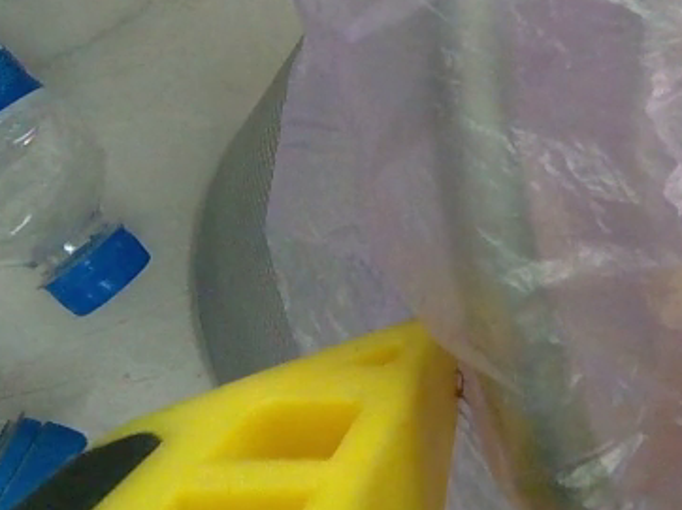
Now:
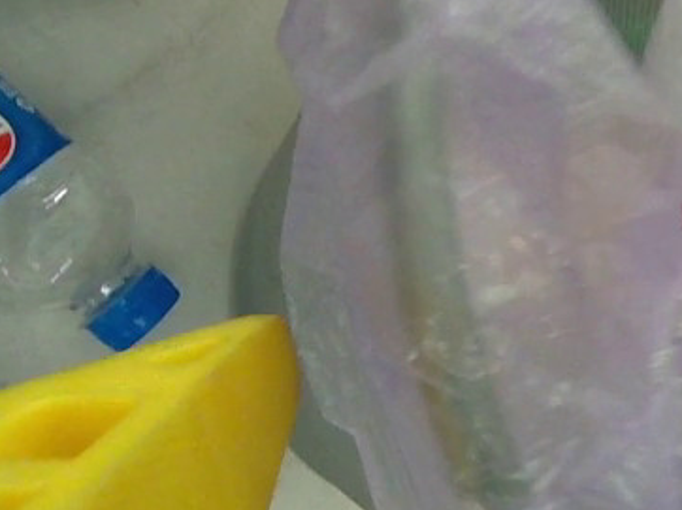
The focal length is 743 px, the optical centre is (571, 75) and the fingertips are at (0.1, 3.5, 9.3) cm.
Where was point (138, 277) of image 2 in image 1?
[105, 236]
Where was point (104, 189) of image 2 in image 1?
[75, 138]
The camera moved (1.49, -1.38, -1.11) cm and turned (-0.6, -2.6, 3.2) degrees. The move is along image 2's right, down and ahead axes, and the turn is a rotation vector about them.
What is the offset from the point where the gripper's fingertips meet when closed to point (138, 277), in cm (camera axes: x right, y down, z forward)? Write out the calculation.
Match in image 1: (105, 236)
Lens distortion: small
With the camera's turn undone = (105, 236) rotated by (0.6, 2.6, -3.2) degrees = (161, 248)
Shift in y = 248 - 277 = -29 px
Pixels from centre = 248 - 75 = 173 px
Depth = (focal length * move down - pixels from centre * move ahead) / shift = (743 * (-1.38) - 173 * (-1.11)) / (-29) = (-1025.34 - (-192.03)) / (-29) = -833.31 / (-29) = 28.7 cm
Right of the camera ≈ -17.0 cm
Down from the camera ≈ 7.9 cm
Offset = (right, down, depth) - fingertips = (-17.0, 7.9, 28.7) - (0.1, 3.5, 9.3) = (-17.1, 4.4, 19.4) cm
If I closed now, would that point be between the fingertips? no
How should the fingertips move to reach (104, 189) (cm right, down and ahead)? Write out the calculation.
Match in image 1: (75, 138)
Lens distortion: small
With the camera's turn undone = (75, 138) rotated by (0.6, 2.6, -3.2) degrees = (127, 154)
Shift in y = 154 - 189 = -35 px
Pixels from centre = 154 - 75 = 79 px
Depth = (focal length * move down - pixels from centre * move ahead) / shift = (743 * (-1.38) - 79 * (-1.11)) / (-35) = (-1025.34 - (-87.69)) / (-35) = -937.65 / (-35) = 26.8 cm
Right of the camera ≈ -17.0 cm
Down from the camera ≈ 4.2 cm
Offset = (right, down, depth) - fingertips = (-17.0, 4.2, 26.8) - (0.1, 3.5, 9.3) = (-17.1, 0.7, 17.5) cm
If I closed now, would that point be between the fingertips? no
